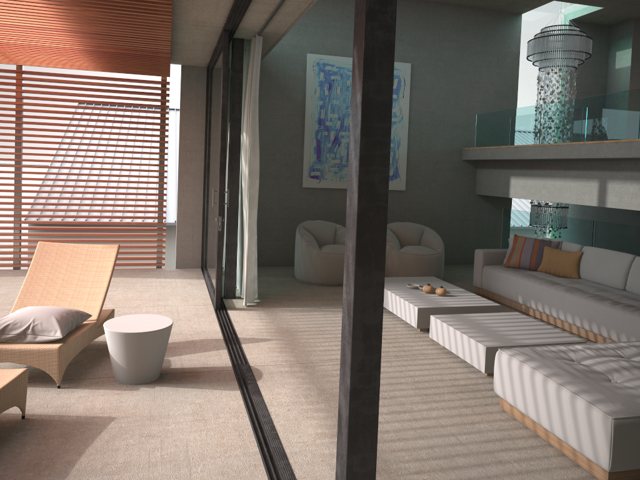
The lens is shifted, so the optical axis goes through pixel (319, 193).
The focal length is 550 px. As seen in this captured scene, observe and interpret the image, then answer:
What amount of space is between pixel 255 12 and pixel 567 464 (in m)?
4.26

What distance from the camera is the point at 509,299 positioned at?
21.1 feet

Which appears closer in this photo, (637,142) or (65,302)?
(65,302)

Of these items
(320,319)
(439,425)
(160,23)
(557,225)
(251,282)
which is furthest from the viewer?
(557,225)

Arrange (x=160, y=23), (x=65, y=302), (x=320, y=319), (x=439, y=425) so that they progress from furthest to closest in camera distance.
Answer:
(x=320, y=319) > (x=160, y=23) > (x=65, y=302) > (x=439, y=425)

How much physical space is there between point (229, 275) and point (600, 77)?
25.2 feet

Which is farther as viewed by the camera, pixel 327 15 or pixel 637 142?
pixel 327 15

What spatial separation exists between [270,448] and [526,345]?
7.26 ft

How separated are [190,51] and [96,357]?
4.09 metres

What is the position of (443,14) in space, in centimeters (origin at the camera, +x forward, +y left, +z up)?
(904, -202, 293)

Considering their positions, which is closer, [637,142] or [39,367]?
[39,367]

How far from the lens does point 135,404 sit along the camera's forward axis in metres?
3.52

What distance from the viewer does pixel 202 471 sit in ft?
9.10

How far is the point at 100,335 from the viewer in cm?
439

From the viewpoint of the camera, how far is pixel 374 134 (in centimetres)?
203

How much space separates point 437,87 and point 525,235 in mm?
2779

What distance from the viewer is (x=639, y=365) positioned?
11.0 feet

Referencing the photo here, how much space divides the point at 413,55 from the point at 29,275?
6.55m

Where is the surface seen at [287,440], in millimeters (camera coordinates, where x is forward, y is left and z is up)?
(3079, 183, -1379)

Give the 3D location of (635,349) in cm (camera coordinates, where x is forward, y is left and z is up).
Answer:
(367, -210, -103)

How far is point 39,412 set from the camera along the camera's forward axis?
335cm

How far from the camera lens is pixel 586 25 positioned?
9.79 metres

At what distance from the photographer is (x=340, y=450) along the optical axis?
213 centimetres
